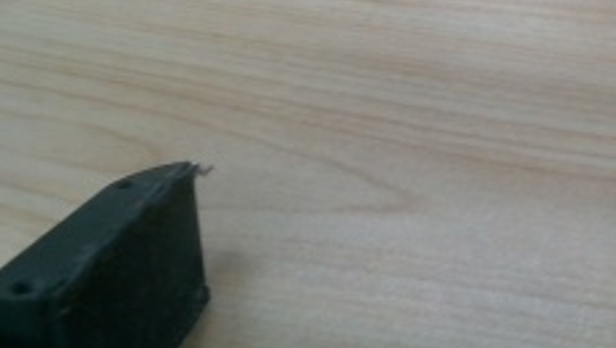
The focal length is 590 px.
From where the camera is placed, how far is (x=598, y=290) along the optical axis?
0.312ft

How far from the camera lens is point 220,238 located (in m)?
0.11

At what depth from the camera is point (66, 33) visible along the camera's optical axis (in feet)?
0.46

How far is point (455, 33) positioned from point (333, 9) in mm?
29

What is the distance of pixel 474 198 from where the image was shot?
0.351 feet

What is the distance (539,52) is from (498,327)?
6.2 cm

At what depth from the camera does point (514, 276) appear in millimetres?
99

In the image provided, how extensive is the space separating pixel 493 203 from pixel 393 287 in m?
0.03

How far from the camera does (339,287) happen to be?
4.05 inches

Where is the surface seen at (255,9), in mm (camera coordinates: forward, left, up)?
(138, 12, 38)

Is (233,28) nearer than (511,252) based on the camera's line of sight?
No

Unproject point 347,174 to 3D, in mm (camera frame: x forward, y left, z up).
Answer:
(113, -8, 0)

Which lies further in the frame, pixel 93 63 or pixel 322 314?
pixel 93 63

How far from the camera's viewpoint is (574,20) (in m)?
0.12

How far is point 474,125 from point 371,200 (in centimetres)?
2.7

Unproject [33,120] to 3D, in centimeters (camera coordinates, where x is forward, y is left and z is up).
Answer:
(12.9, 5.4, 1.1)

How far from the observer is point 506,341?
0.09m

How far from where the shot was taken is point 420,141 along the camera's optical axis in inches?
4.52

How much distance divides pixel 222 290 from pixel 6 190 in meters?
0.05

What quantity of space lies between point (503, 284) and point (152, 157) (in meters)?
0.07

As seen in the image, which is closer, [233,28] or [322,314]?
[322,314]
